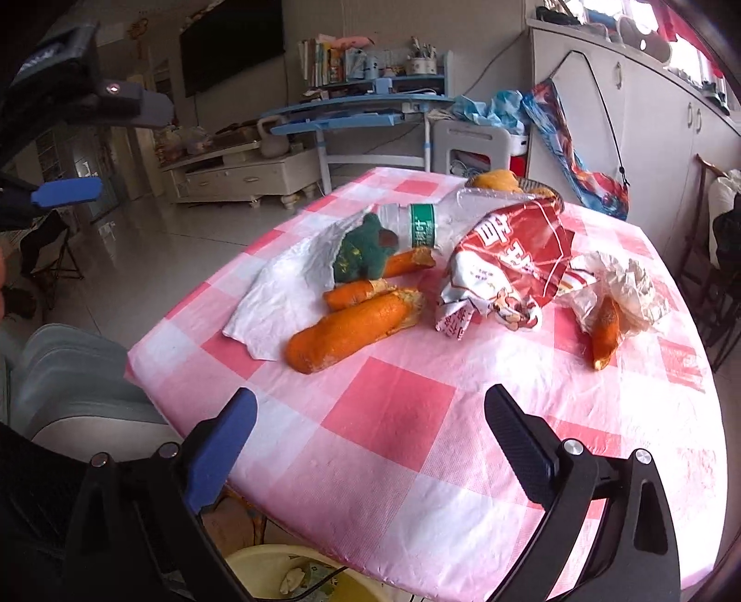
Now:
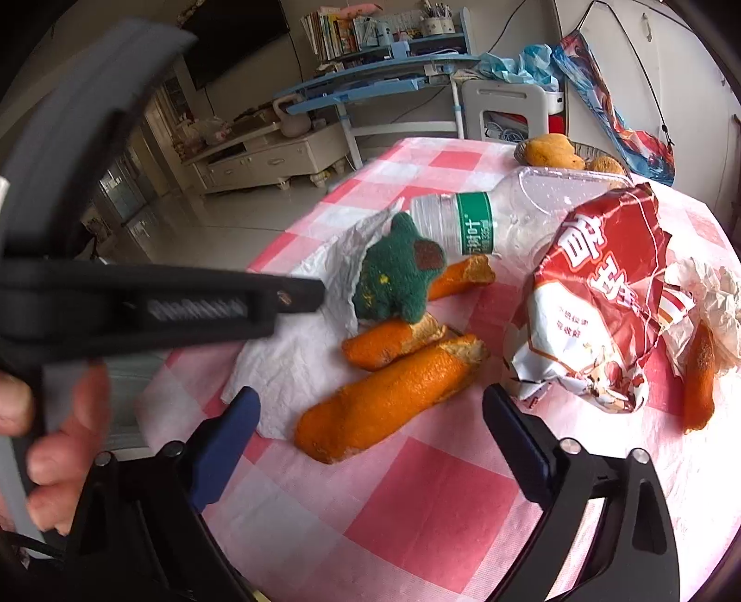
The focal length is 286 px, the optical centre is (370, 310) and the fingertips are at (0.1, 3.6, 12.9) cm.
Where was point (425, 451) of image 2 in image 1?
[382, 365]
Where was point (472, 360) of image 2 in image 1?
[415, 305]
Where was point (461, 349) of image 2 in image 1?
[407, 296]
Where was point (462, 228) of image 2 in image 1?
[412, 226]
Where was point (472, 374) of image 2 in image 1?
[415, 314]
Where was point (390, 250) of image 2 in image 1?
[361, 233]
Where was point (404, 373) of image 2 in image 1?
[368, 306]
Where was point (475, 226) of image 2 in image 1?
[422, 225]
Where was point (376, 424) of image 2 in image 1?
[348, 337]
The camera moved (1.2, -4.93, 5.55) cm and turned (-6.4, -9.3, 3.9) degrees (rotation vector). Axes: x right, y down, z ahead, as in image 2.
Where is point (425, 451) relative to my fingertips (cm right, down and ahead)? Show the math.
Match in image 1: (382, 365)
Lens distortion: too large to triangulate
Depth by eye: about 11.2 cm
Right of the camera: about 2.4 cm
Down from the camera: about 6.1 cm
From the fingertips = (right, down, depth) - fingertips = (2.4, 6.1, 11.2) - (0.1, 3.6, 12.9) = (2.3, 2.5, -1.7) cm
Would the fingertips close on that exact spot? no
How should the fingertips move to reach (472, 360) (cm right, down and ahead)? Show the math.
Match in image 1: (415, 305)
Lens distortion: small
Corrected for the turn = (415, 305) rotated by (6.4, 9.3, -3.9) degrees = (463, 267)
Parallax in y = 267 - 360 = -93 px
Pixels from centre = 267 - 310 = -43 px
Depth = (focal length * move down - pixels from centre * move ahead) / parallax = (286 * (-4.93) - (-43) * 5.55) / (-93) = (-1409.98 - (-238.65)) / (-93) = -1171.33 / (-93) = 12.6 cm
Right of the camera: about 4.7 cm
Down from the camera: about 2.3 cm
From the fingertips = (right, down, depth) - fingertips = (4.7, 2.3, 12.6) - (0.1, 3.6, 12.9) = (4.6, -1.3, -0.3) cm
Would the fingertips close on that exact spot? maybe
